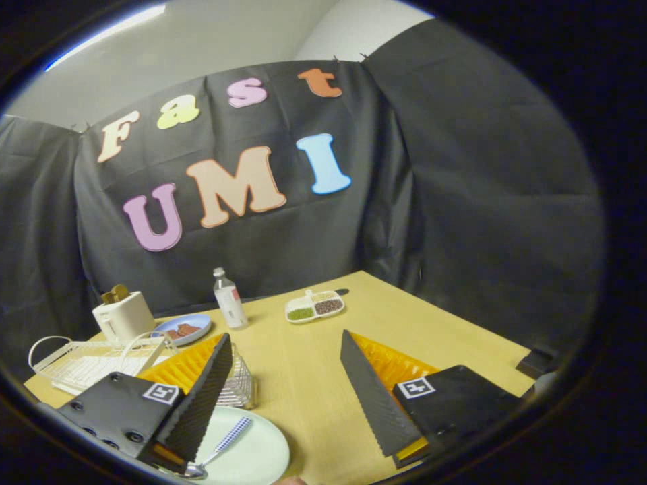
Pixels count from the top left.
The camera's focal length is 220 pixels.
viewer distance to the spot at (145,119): 27.5 in
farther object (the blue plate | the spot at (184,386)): The blue plate
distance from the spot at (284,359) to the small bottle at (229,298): 9.8 in
